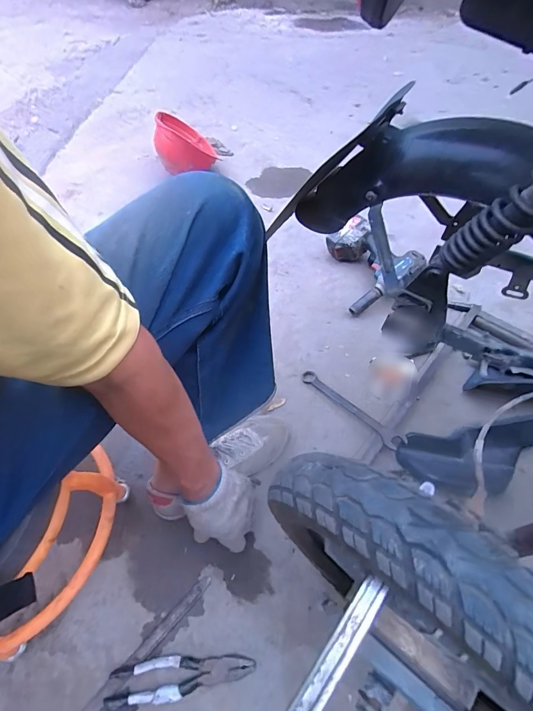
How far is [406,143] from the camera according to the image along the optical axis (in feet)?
1.334

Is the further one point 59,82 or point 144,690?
point 59,82

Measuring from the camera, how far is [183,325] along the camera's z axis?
0.391 metres

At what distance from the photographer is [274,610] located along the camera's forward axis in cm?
53.3

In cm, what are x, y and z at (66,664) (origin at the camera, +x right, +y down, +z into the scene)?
(-28.4, 44.0, 50.7)

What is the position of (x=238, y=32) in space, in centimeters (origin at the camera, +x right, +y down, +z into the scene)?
(-14.9, -172.2, 190.3)

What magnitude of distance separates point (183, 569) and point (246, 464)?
188 mm

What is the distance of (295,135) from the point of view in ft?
4.395

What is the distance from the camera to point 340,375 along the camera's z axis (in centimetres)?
75.6

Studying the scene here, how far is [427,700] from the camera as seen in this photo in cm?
26.6

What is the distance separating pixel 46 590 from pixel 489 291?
3.481ft

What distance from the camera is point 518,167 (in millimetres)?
349

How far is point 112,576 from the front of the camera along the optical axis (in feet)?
1.856

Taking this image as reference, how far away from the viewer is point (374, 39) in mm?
1996

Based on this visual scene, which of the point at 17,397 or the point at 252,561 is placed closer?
the point at 17,397

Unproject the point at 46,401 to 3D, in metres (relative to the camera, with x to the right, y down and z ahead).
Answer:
(-0.216, 0.045, 0.350)

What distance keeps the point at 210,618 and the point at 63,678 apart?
214 mm

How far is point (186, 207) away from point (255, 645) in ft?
1.912

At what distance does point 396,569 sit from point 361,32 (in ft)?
8.972

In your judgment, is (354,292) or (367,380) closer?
(367,380)

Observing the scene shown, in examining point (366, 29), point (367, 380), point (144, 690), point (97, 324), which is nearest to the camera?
point (97, 324)

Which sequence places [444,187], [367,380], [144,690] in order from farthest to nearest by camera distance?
[367,380] → [144,690] → [444,187]

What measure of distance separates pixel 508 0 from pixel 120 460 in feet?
2.483
